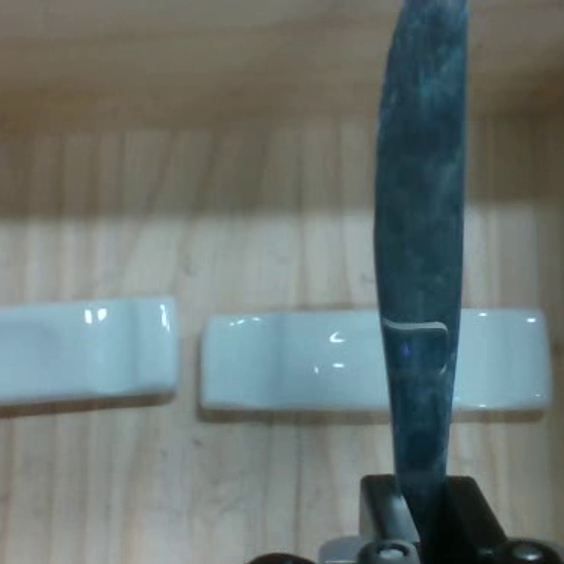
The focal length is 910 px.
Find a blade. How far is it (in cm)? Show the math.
Position in the image: (421, 174)
Edge pixels: (376, 272), (461, 274)
Size in pixels = sqrt((461 - 376)^2 + (274 - 272)^2) = 85 px
Actual size: about 1.5 cm
Depth = focal length * actual size / size in pixels = 910 * 1.5 / 85 = 16.1 cm
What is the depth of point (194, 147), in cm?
33.3
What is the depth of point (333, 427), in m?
0.30
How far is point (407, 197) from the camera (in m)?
0.16
